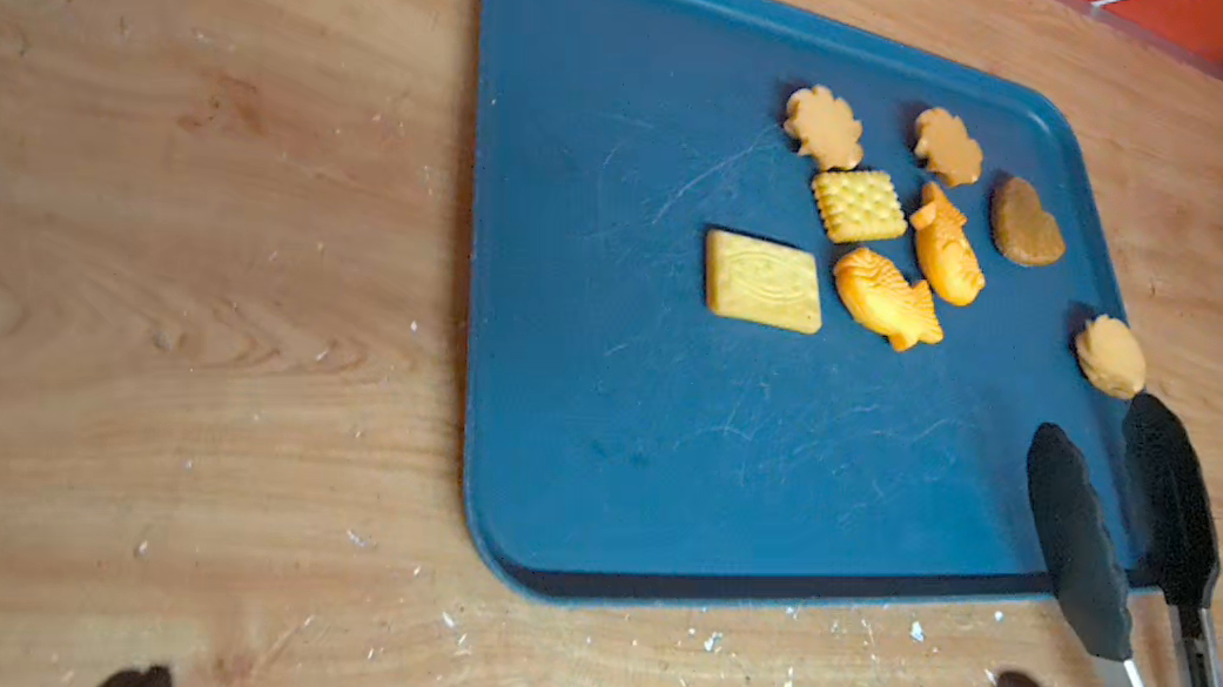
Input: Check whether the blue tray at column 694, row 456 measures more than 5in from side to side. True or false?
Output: True.
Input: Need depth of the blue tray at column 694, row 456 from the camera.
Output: 30.9cm, roughly.
